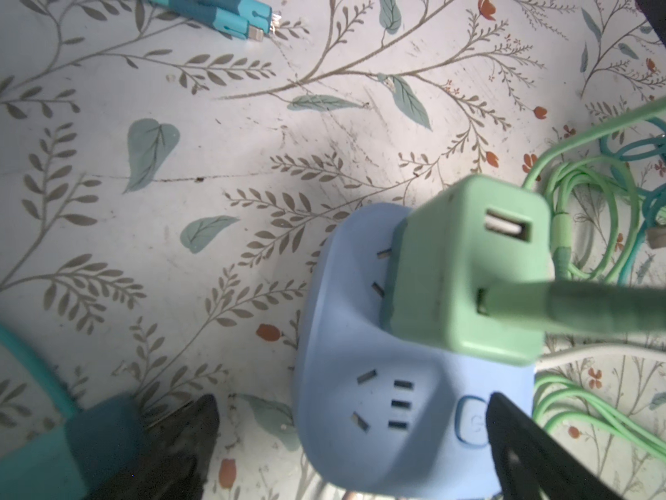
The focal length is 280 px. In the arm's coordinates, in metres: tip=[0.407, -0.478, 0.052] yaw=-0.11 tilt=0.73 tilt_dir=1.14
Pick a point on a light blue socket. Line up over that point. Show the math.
Light blue socket: at (405, 390)
Where the gripper would land: (348, 410)
Error right in the image ≈ 0.021 m
Error up in the image ≈ 0.004 m
Image right, in the arm's axes = (cos(yaw), sin(yaw)) = (cos(-0.11), sin(-0.11)) = (0.994, -0.110)
Image up, in the arm's axes = (-sin(yaw), cos(yaw)) = (0.110, 0.994)
Move = error right × image right + error up × image up = 0.021 × (0.994, -0.110) + 0.004 × (0.110, 0.994) = (0.021, 0.002) m
Target = tip + move = (0.407, -0.478) + (0.021, 0.002) = (0.428, -0.476) m
Distance to move = √(0.021² + 0.002²) = 0.021 m
Lined up already (within 0.02 m)? 0.021 ≥ 0.02, so no
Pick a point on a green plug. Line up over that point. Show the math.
Green plug: at (465, 268)
Where the gripper would land: (348, 410)
Error right in the image ≈ 0.014 m
Error up in the image ≈ 0.039 m
Image right, in the arm's axes = (cos(yaw), sin(yaw)) = (cos(-0.11), sin(-0.11)) = (0.994, -0.110)
Image up, in the arm's axes = (-sin(yaw), cos(yaw)) = (0.110, 0.994)
Move = error right × image right + error up × image up = 0.014 × (0.994, -0.110) + 0.039 × (0.110, 0.994) = (0.018, 0.037) m
Target = tip + move = (0.407, -0.478) + (0.018, 0.037) = (0.425, -0.441) m
Distance to move = √(0.018² + 0.037²) = 0.041 m
Lined up already (within 0.02 m)? 0.041 ≥ 0.02, so no
